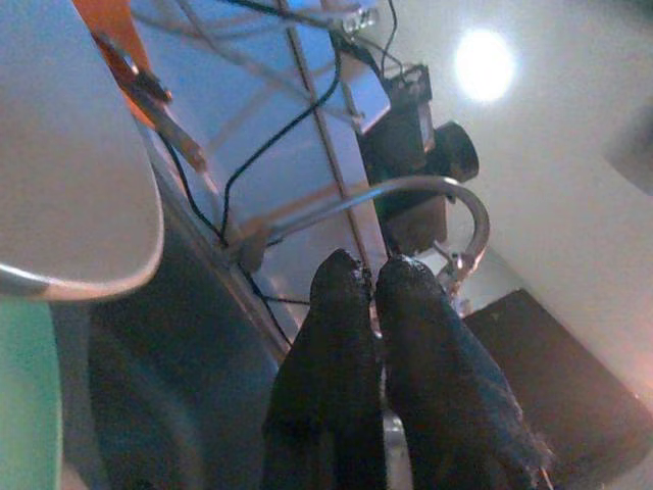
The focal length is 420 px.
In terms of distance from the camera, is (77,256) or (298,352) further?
(77,256)

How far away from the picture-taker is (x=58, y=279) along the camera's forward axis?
9.0 centimetres

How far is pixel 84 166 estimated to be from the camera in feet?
0.475

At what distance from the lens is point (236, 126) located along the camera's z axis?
1.649ft

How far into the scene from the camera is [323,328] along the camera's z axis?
0.070m

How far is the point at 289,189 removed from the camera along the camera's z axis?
585mm

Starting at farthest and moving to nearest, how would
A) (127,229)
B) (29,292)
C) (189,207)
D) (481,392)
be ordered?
1. (189,207)
2. (127,229)
3. (29,292)
4. (481,392)

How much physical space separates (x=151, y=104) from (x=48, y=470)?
16.3 centimetres

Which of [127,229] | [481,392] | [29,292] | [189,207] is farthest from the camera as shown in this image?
[189,207]

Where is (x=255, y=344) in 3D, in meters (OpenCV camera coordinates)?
(-0.115, 0.148, 0.616)

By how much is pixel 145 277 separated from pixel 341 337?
71 millimetres

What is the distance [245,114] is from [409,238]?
36.0 centimetres

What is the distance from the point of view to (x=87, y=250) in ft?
0.365

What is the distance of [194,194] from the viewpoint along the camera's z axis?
0.529 meters

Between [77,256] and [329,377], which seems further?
[77,256]

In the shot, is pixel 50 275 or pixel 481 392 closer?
pixel 481 392

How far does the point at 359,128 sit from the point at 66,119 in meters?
0.396

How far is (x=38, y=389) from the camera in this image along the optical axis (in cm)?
14.3

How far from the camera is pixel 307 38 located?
1.459ft

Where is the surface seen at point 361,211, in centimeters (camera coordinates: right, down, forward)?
(4.6, -5.4, 65.4)

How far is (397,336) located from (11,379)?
13.4 centimetres

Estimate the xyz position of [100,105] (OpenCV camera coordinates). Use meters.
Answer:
(-0.092, -0.056, 0.162)

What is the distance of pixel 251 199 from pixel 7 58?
17.18 inches
